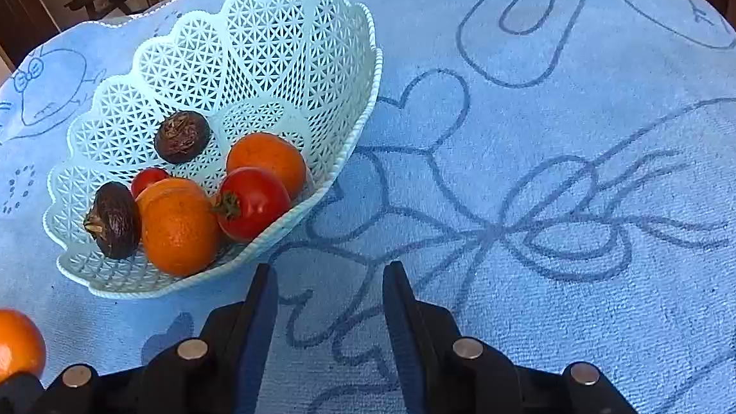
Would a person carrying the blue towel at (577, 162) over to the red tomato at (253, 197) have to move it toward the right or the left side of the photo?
Left
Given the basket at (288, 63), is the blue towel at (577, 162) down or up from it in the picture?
Down
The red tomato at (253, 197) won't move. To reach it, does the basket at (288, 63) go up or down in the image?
Down
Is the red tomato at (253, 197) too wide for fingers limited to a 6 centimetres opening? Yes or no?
No
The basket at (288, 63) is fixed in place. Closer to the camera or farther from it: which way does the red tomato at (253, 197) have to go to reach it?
Farther
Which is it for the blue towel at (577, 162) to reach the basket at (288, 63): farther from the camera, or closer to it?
Farther
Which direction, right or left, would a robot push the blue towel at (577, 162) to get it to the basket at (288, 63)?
Left
